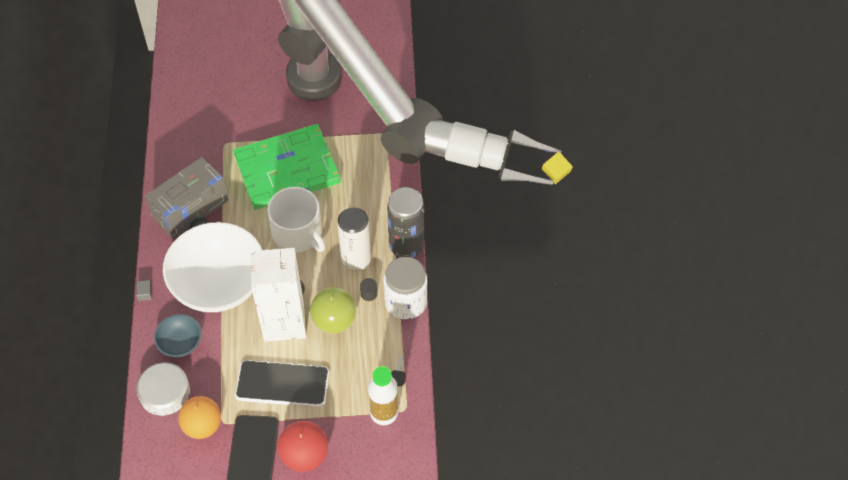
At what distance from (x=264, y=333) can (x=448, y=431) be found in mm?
900

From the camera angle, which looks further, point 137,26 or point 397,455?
point 137,26

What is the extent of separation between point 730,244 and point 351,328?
136.8 centimetres

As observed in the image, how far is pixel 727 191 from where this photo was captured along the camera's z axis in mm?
3306

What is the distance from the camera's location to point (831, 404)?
2989mm

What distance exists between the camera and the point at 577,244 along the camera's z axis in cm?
322.0

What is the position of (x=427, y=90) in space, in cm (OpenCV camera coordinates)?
(1.0, -41.1, 347.9)

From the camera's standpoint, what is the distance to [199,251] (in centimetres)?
226.3

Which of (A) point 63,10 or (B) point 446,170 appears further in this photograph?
(B) point 446,170

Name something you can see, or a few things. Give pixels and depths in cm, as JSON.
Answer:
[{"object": "cylinder", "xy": [368, 289], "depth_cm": 221.1}, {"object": "block", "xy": [557, 167], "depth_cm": 225.8}]

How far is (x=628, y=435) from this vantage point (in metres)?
2.948

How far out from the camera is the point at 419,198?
2.172m

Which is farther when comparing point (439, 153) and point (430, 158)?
point (430, 158)

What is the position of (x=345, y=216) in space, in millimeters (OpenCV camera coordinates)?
(-134, -40, 2167)

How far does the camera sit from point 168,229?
2.278 metres

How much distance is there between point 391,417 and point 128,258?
1326 mm

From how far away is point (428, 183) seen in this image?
10.886ft

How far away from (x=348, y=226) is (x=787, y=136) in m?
1.681
